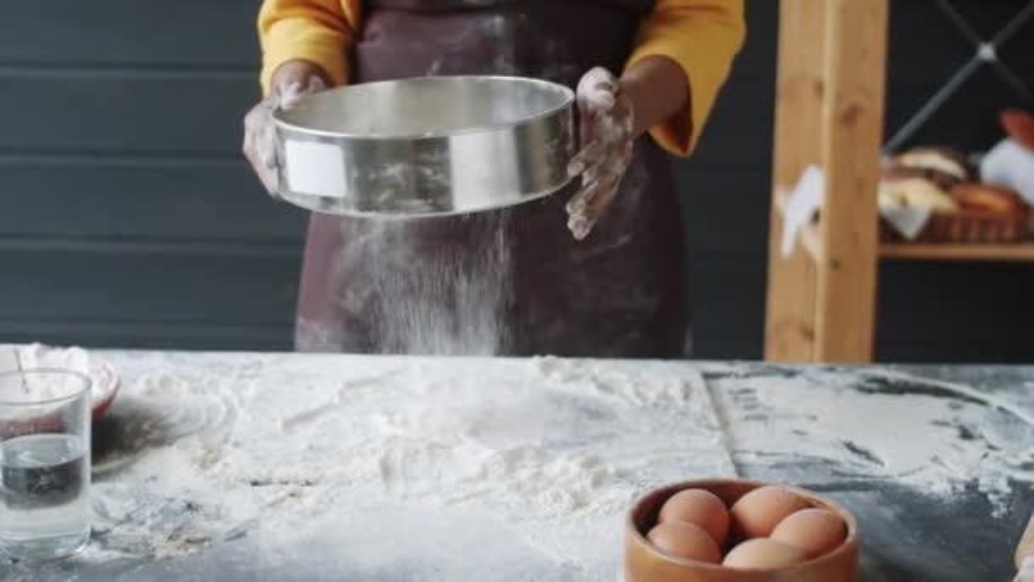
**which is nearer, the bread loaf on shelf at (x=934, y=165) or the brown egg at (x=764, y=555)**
the brown egg

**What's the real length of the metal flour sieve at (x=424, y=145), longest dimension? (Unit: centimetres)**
about 23 cm

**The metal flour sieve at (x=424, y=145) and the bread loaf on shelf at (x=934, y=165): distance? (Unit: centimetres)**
about 125 cm

